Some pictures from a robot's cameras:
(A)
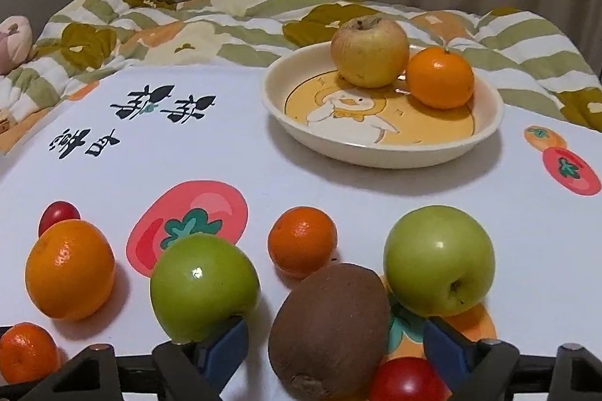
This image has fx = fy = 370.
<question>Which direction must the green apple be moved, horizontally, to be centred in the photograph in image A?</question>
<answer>left</answer>
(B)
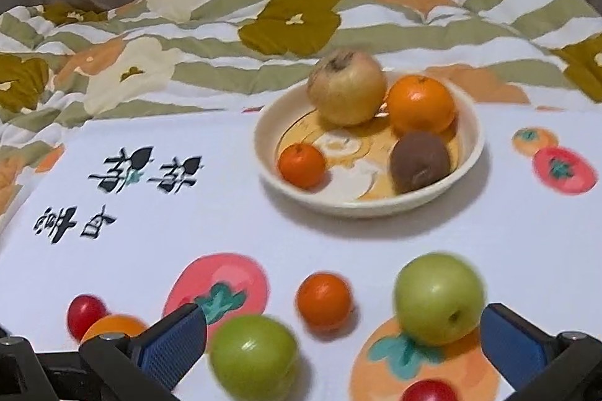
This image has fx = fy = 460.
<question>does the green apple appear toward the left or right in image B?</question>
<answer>right</answer>
